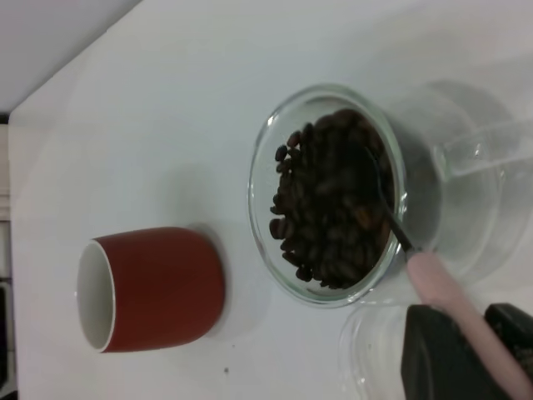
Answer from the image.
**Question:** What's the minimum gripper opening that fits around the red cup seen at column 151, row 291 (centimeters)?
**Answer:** 11.1 cm

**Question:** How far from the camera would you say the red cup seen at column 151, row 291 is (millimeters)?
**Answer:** 344 mm

